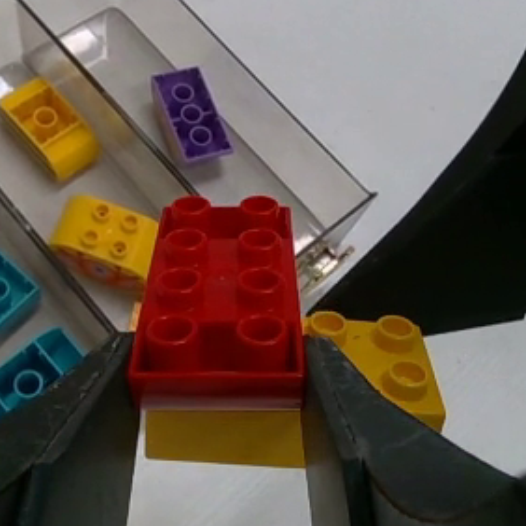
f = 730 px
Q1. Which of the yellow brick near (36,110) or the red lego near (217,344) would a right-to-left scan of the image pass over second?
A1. the yellow brick

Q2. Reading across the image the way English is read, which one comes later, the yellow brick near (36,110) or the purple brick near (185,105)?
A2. the purple brick

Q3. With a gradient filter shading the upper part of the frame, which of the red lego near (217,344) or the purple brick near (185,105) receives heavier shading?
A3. the purple brick

